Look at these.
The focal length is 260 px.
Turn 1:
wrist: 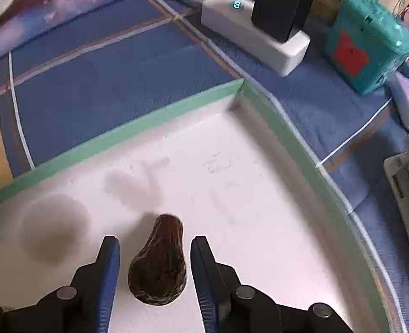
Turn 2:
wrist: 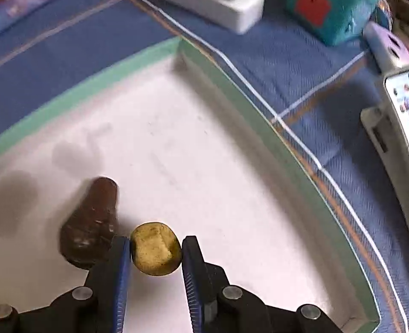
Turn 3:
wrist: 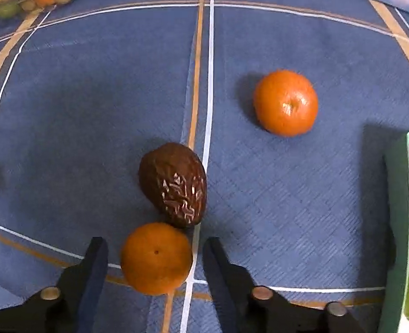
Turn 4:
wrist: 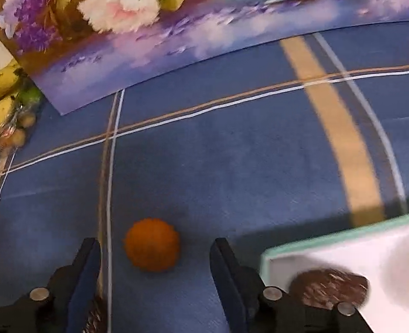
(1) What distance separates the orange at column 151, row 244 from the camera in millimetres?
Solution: The distance from the camera to the orange at column 151, row 244 is 165 mm.
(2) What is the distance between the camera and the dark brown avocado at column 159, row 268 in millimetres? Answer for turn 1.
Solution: The camera is separated from the dark brown avocado at column 159, row 268 by 130 mm.
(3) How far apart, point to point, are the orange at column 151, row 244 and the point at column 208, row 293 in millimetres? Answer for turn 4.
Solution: Measured point to point, the orange at column 151, row 244 and the point at column 208, row 293 are 53 mm apart.
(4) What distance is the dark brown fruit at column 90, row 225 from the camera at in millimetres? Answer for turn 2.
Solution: The distance between the lens and the dark brown fruit at column 90, row 225 is 121 mm.
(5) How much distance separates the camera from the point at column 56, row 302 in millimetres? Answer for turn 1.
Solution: The point at column 56, row 302 lies at roughly 64 mm from the camera.
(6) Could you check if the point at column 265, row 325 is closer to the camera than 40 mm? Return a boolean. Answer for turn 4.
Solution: False
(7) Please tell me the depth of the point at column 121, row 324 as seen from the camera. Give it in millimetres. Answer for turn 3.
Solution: The point at column 121, row 324 appears at a camera distance of 120 mm.
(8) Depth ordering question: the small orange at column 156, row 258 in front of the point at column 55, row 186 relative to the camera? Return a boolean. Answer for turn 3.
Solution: True
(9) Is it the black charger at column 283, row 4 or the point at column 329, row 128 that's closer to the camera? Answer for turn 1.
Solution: Of the black charger at column 283, row 4 and the point at column 329, row 128, the camera is closer to the black charger at column 283, row 4.
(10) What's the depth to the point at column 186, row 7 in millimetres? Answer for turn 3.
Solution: The distance between the camera and the point at column 186, row 7 comes out to 209 mm.
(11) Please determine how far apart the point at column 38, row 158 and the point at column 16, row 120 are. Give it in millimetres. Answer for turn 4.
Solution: Straight-line distance, the point at column 38, row 158 to the point at column 16, row 120: 75 mm.
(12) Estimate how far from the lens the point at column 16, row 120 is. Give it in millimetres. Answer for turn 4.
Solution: The point at column 16, row 120 appears at a camera distance of 295 mm.
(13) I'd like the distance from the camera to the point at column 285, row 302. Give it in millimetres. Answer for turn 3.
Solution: From the lens, the point at column 285, row 302 is about 74 mm away.
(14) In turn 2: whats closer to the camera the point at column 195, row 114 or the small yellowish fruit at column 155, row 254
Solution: Between the point at column 195, row 114 and the small yellowish fruit at column 155, row 254, the one that comes first in depth is the small yellowish fruit at column 155, row 254.
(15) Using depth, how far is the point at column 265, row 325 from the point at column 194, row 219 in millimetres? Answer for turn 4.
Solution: Measured point to point, the point at column 265, row 325 and the point at column 194, row 219 are 127 mm apart.
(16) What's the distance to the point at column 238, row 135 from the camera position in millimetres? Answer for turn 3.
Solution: Seen from the camera, the point at column 238, row 135 lies at a depth of 158 mm.
